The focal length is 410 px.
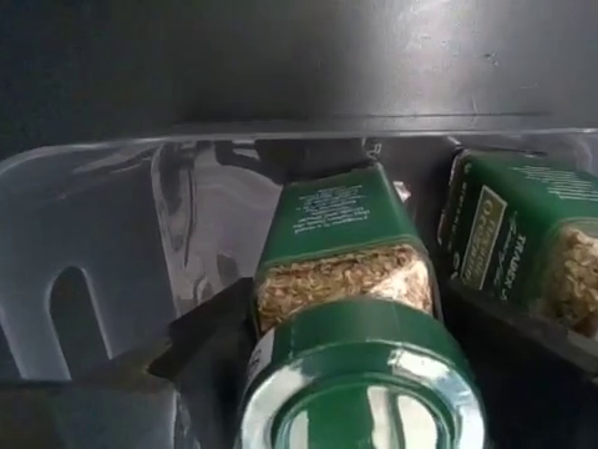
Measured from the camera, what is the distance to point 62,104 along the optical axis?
0.163 m

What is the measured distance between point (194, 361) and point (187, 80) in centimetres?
12.1

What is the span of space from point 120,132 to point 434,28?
12.7cm

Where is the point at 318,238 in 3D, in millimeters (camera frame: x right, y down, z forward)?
(5, 3, 92)

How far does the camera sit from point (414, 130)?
157 millimetres

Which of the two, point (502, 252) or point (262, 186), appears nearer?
point (502, 252)

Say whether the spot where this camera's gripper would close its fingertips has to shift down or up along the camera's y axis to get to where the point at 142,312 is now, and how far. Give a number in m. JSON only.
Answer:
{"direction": "down", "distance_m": 0.024}

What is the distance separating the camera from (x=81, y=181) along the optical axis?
0.573ft

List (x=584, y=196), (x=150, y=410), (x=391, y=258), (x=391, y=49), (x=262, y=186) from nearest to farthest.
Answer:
(x=150, y=410) < (x=391, y=258) < (x=584, y=196) < (x=391, y=49) < (x=262, y=186)

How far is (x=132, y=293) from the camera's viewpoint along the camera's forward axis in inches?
7.67

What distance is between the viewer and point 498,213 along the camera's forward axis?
0.371ft

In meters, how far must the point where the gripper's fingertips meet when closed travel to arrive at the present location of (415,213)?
0.071

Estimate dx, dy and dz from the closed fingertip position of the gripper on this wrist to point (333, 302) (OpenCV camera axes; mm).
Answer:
(-9, -5, -37)

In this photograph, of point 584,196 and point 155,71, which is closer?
point 584,196

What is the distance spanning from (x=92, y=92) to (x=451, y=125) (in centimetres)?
14.1

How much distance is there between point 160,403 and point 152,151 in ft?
0.431

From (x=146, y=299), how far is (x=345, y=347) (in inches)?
6.19

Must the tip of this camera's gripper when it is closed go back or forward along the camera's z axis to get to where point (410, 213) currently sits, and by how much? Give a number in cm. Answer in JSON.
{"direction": "forward", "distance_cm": 5.8}

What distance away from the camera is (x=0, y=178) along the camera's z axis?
0.579 ft

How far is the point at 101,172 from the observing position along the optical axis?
0.566 feet

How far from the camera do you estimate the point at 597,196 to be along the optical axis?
3.98 inches

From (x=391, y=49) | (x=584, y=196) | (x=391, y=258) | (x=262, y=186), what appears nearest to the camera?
(x=391, y=258)

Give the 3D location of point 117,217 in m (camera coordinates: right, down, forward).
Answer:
(-0.079, -0.003, 0.180)

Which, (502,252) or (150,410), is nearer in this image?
(150,410)

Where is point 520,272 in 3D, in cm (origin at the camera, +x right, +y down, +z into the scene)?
(5.6, 1.2, 10.0)

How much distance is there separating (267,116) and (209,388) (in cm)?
11.2

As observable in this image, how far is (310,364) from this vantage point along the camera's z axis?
62 mm
